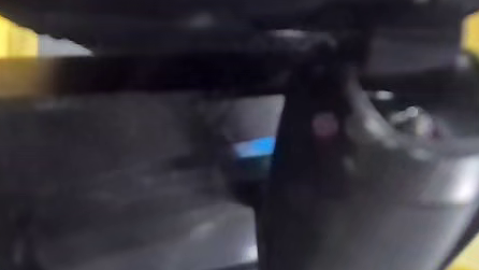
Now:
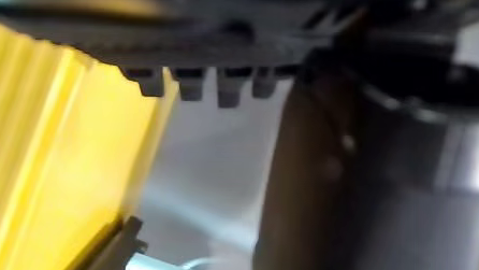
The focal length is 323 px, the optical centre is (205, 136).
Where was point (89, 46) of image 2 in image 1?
on the gripper
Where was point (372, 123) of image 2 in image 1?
moved
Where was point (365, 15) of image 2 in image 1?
on the gripper
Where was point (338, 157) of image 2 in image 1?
on the gripper
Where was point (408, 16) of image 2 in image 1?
on the gripper
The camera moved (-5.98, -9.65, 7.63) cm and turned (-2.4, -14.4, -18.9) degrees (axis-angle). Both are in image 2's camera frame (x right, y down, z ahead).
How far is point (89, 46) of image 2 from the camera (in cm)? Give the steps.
Same point in image 1: it moves with the camera, so can't triangulate
Depth ≈ 6.5 cm
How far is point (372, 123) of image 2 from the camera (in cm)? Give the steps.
Same point in image 1: it moved, so can't triangulate
Depth ≈ 4.7 cm
